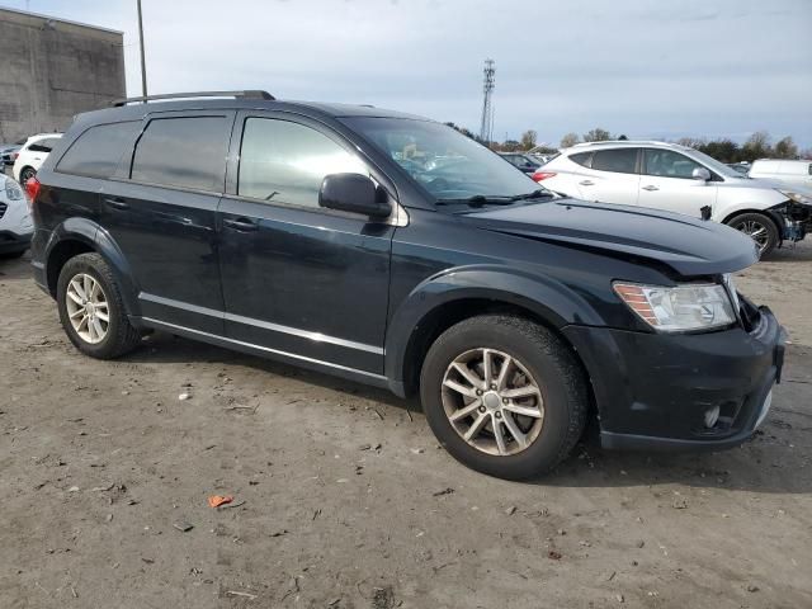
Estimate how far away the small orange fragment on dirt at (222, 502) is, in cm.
294.7
